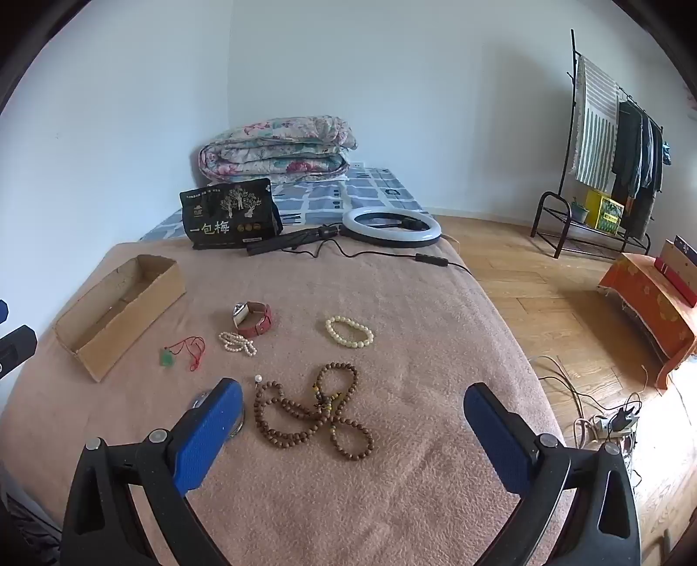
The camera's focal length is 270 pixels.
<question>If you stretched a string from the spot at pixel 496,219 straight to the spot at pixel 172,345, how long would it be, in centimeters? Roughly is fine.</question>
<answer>209</answer>
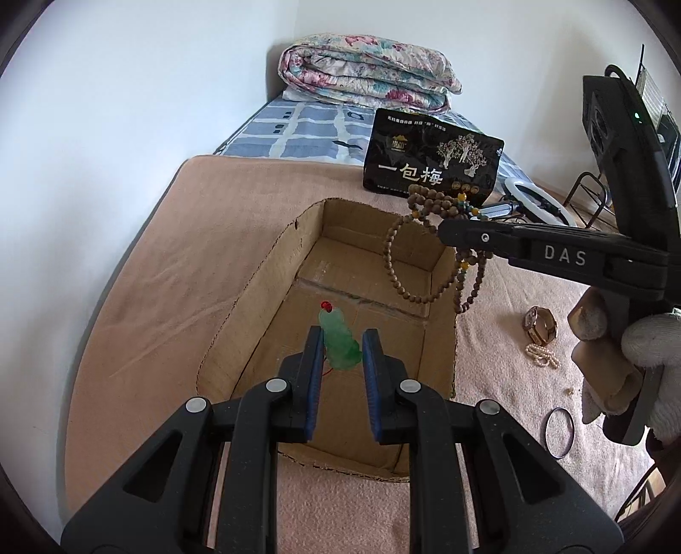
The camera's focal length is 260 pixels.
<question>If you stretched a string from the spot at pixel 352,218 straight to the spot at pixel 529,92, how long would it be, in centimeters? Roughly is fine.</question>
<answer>180</answer>
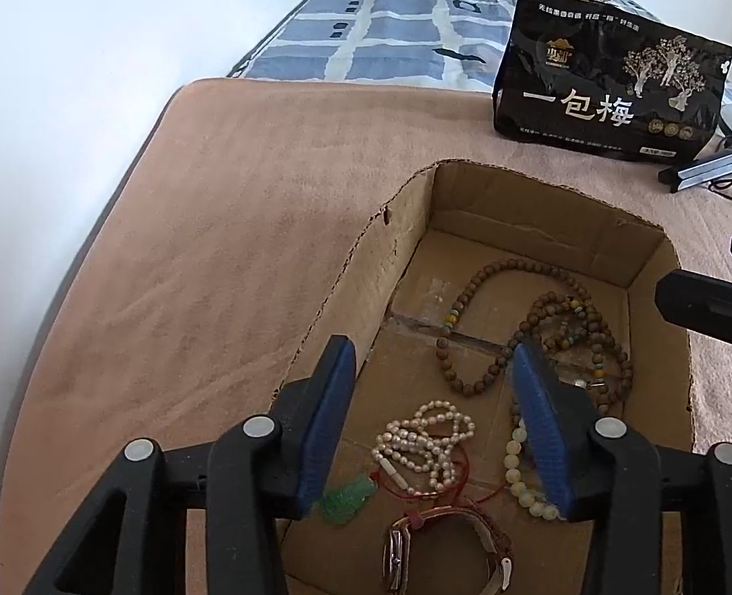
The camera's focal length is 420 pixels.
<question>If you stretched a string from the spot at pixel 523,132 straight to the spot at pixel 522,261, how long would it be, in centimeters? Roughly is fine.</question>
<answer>17</answer>
